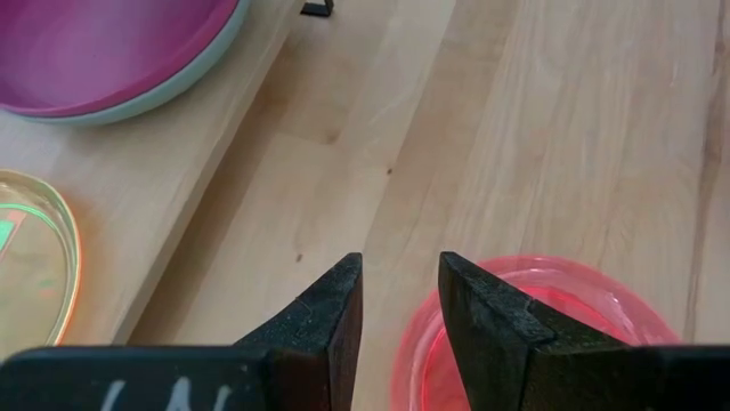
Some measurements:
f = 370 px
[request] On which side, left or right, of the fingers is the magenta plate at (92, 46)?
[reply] Left
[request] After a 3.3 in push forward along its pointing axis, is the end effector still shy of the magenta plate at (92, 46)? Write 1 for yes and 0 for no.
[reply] 1
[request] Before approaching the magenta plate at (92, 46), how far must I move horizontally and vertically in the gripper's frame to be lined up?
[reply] 7.6 in to the left, 2.9 in up
